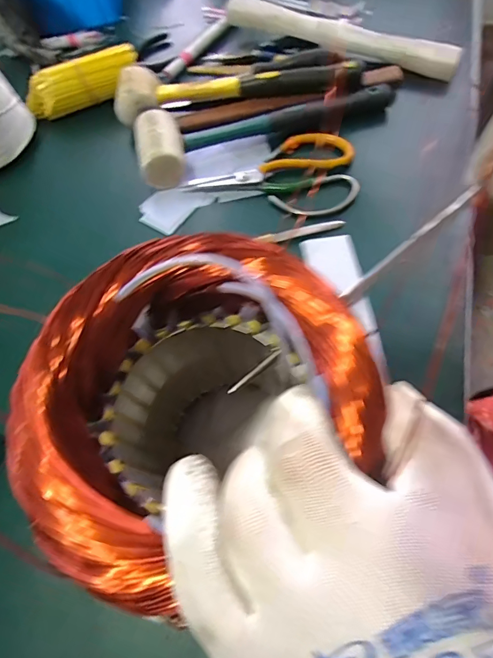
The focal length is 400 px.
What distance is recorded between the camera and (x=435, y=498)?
0.110 metres

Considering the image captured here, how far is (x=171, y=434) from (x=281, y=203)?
0.855 feet

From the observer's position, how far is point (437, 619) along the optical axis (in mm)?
97

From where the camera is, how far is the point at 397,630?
3.86 inches

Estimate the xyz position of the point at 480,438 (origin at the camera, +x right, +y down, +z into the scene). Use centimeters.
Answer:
(24.2, 11.3, 41.4)

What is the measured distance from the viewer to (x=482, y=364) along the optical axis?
1.069 metres

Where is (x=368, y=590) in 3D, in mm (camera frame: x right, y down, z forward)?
(31, 66, 102)

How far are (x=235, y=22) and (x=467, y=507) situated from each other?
624 millimetres

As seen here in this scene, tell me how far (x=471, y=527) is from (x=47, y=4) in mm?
787

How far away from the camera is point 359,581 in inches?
4.06

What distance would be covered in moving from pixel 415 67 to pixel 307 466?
1.747 ft

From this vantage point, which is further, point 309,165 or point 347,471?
point 309,165

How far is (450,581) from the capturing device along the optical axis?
9.7 cm

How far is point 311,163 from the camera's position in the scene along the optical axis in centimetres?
42.7

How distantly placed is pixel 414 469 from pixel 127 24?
2.467 feet

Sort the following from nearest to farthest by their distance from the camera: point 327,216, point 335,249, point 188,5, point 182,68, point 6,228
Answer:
point 335,249, point 327,216, point 6,228, point 182,68, point 188,5

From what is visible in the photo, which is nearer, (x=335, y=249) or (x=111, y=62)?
(x=335, y=249)

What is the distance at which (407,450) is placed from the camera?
0.122 m

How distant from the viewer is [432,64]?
467 millimetres

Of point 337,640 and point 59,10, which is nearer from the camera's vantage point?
point 337,640

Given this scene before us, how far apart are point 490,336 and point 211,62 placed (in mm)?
979

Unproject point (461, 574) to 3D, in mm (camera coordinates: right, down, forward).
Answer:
(52, 59, 97)

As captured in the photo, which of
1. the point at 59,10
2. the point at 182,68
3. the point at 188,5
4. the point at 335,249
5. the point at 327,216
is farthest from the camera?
the point at 188,5
